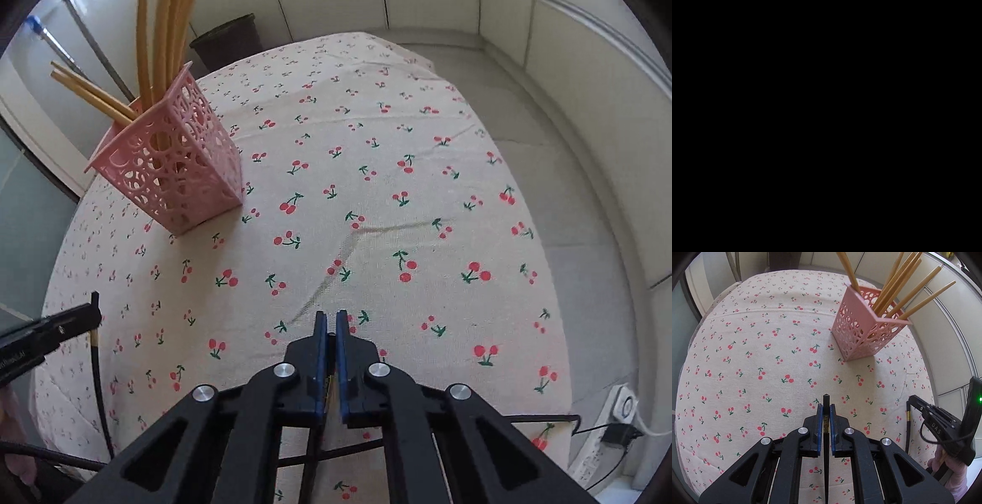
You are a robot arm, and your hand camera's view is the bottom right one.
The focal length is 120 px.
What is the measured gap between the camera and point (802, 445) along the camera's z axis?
66 millimetres

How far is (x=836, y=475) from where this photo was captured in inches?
5.04

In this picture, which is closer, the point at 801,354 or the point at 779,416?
the point at 779,416

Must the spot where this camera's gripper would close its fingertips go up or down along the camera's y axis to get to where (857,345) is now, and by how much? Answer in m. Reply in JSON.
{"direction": "up", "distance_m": 0.078}

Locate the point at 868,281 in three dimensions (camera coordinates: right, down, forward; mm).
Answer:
(411, -952, 828)

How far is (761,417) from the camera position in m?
0.133

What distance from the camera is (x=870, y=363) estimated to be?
0.202m

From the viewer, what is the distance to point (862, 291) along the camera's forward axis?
5.16 inches

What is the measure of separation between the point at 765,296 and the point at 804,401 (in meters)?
0.253

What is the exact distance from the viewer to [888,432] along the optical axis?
0.548 ft

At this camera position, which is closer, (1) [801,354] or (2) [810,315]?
(1) [801,354]

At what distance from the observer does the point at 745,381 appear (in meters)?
0.142

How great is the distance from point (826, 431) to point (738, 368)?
0.509 ft

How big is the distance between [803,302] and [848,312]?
133 millimetres

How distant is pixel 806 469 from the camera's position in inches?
4.87

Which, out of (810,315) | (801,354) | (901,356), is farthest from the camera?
(901,356)

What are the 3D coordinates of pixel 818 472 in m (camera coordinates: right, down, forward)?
(-0.011, 0.128, 0.125)

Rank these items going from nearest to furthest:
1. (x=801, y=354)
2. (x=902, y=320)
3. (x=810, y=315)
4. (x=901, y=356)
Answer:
1. (x=902, y=320)
2. (x=801, y=354)
3. (x=810, y=315)
4. (x=901, y=356)

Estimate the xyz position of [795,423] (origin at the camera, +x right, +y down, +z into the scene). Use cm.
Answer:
(-4.0, 5.8, 14.2)

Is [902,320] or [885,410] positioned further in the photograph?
[885,410]

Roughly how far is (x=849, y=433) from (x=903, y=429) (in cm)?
17.5

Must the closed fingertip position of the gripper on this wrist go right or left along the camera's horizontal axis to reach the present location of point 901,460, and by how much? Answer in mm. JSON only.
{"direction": "right", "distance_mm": 43}

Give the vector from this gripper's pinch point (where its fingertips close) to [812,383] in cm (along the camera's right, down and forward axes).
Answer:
(-2.0, -2.8, 3.5)

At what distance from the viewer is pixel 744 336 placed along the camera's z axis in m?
0.163

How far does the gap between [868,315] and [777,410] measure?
156 mm

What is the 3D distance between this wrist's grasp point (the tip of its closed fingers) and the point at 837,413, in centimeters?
3.6

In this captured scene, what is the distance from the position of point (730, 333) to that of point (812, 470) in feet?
0.861
